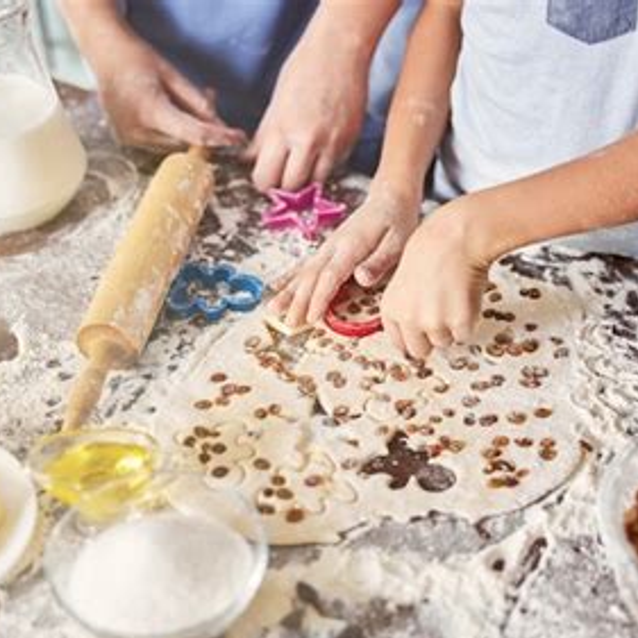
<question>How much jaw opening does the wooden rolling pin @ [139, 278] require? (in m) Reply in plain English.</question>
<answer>The width across the wooden rolling pin @ [139, 278] works out to 0.050 m.</answer>
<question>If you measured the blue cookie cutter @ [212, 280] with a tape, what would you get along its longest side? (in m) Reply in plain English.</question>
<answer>The physical length of the blue cookie cutter @ [212, 280] comes to roughly 0.078 m.</answer>
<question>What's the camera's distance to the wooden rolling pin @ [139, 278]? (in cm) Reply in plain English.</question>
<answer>Looking through the camera, the wooden rolling pin @ [139, 278] is about 150.0 cm away.</answer>
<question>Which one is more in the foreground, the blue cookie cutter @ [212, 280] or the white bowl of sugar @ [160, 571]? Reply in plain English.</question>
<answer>Of the blue cookie cutter @ [212, 280] and the white bowl of sugar @ [160, 571], the camera is closer to the white bowl of sugar.</answer>
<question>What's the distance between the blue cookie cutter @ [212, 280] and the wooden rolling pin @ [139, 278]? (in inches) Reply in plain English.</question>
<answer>The distance of the blue cookie cutter @ [212, 280] from the wooden rolling pin @ [139, 278] is about 3.3 in.</answer>
